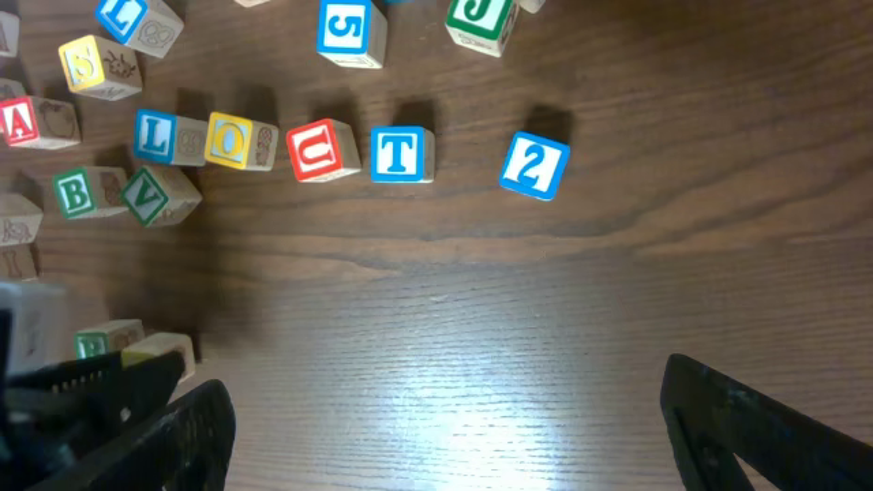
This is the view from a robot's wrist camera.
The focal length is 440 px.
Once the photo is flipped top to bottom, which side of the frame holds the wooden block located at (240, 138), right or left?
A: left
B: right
A

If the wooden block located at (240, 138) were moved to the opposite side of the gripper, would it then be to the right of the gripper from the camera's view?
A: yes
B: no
A

